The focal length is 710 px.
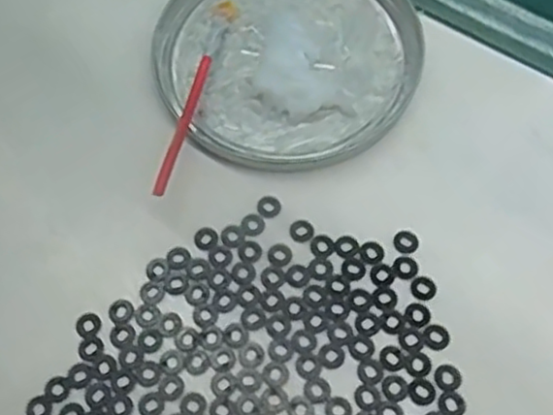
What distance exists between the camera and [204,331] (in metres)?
0.30

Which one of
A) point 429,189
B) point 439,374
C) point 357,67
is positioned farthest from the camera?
point 357,67

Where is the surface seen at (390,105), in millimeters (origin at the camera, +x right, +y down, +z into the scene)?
(55, -49, 344)

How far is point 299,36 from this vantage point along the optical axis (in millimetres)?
357

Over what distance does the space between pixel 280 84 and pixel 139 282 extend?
0.12 metres

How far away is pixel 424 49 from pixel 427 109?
31 millimetres

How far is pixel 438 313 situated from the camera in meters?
0.30

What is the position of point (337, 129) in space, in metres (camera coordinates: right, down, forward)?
(0.029, -0.037, 0.340)

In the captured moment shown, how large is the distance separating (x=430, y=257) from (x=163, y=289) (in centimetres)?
11.6

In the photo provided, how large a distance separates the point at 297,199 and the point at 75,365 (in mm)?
120

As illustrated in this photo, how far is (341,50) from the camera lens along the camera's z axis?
360 mm

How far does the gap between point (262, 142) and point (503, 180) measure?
11.2cm

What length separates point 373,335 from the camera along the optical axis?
29.7 centimetres

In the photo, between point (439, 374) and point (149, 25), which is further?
point (149, 25)

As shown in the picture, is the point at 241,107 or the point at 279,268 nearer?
the point at 279,268

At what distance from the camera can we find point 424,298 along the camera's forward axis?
0.30m

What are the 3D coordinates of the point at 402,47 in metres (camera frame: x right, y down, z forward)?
(0.063, -0.080, 0.359)

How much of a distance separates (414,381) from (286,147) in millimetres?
120

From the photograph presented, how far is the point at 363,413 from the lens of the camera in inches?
11.14

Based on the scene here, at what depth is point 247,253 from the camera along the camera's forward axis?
1.029 ft

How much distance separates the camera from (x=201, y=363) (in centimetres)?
29.3

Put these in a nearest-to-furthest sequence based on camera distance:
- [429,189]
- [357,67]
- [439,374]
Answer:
[439,374], [429,189], [357,67]

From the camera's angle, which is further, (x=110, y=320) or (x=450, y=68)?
(x=450, y=68)
